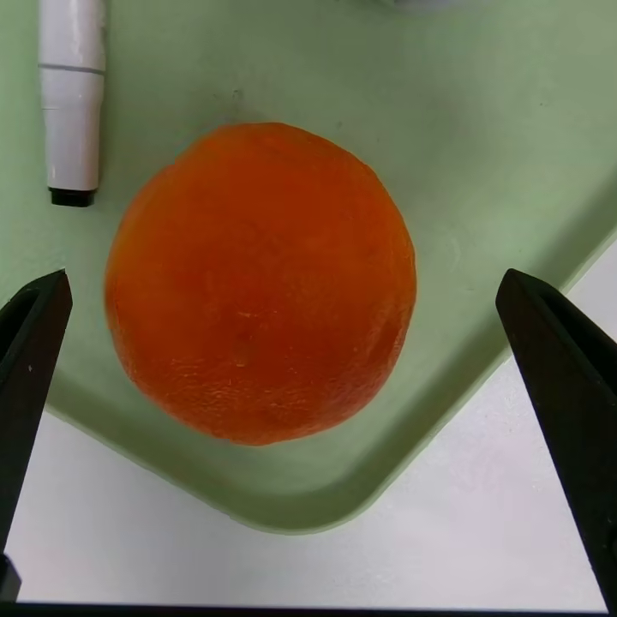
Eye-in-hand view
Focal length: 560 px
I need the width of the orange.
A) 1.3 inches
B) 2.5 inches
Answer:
B
